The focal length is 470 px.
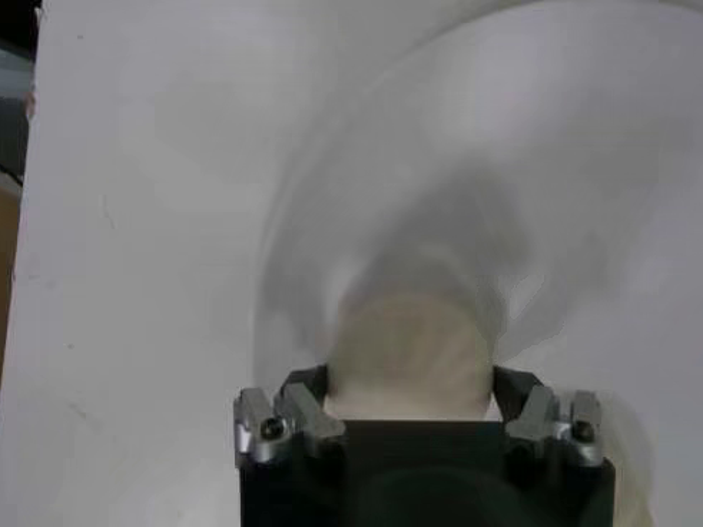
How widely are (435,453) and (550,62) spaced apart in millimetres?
178

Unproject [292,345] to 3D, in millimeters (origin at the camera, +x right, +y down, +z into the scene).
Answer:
(-28, 40, 233)

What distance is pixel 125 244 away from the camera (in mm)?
258

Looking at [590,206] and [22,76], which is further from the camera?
[22,76]

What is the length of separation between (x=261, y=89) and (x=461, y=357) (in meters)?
0.170

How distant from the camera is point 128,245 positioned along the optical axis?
25.8cm

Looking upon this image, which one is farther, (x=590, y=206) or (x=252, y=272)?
(x=252, y=272)

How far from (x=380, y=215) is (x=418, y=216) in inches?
0.76

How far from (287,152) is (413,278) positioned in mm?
92

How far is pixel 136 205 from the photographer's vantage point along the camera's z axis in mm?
257

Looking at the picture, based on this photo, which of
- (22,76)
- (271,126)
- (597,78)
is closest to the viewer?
(597,78)

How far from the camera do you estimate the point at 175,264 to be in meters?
0.255

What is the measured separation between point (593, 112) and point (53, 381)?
12.26 inches

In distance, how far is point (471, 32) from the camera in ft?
0.681

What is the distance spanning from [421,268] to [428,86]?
0.087 m

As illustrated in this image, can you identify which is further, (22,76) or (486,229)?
(22,76)

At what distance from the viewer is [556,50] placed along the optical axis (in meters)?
0.207

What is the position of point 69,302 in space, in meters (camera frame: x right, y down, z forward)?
(-0.150, 0.021, 0.262)

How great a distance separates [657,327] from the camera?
0.224 metres

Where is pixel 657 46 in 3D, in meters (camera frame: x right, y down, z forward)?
(0.138, -0.098, 0.199)

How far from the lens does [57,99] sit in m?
0.260

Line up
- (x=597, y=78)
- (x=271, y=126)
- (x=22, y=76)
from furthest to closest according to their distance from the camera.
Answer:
(x=22, y=76)
(x=271, y=126)
(x=597, y=78)

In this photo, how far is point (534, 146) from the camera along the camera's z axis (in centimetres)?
22.2
